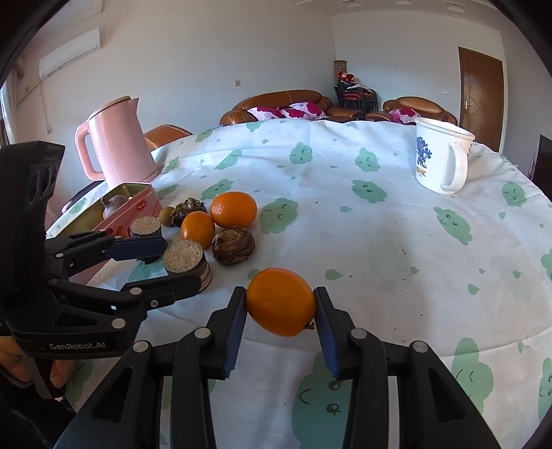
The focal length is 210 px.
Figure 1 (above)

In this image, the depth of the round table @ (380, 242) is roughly 17.9 cm.
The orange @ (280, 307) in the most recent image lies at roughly 9.9 cm from the camera.
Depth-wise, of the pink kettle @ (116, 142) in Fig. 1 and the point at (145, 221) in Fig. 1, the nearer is the point at (145, 221) in Fig. 1.
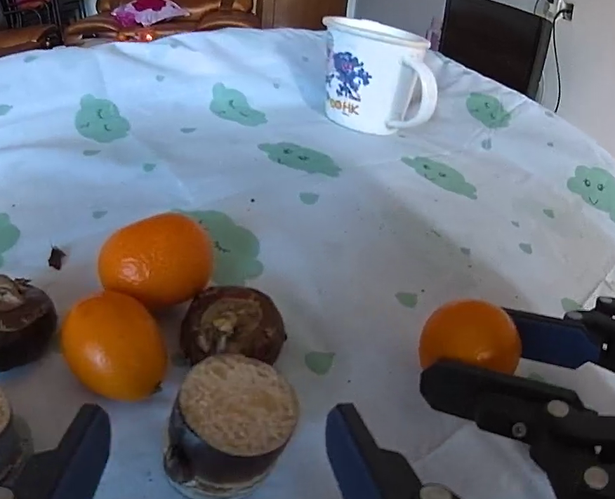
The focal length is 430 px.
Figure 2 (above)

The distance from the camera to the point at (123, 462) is 11.8 cm.
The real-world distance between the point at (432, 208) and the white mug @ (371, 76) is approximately 13.6 cm.
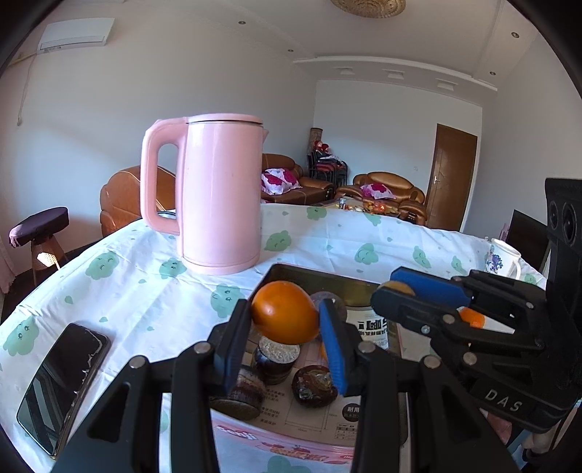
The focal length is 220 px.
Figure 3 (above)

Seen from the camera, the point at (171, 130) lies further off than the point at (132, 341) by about 5.7 cm.
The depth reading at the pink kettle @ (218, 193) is 28.5 cm.
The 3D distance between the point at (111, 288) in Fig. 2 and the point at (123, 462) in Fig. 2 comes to 6.5 cm.
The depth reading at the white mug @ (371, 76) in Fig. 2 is 34.9 cm.
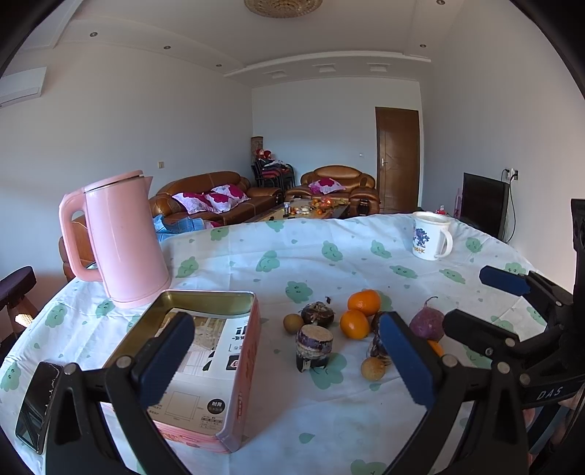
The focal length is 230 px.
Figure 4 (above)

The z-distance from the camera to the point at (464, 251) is 42.5 cm.
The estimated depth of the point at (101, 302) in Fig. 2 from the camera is 13.2 cm.
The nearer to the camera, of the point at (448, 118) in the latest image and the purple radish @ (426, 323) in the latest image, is the purple radish @ (426, 323) in the latest image.
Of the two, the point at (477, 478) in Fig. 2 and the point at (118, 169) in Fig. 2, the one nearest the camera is the point at (477, 478) in Fig. 2.
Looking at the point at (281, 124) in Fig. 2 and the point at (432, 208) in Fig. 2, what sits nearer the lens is the point at (432, 208) in Fig. 2.
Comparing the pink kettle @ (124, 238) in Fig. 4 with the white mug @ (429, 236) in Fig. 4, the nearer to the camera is the pink kettle.
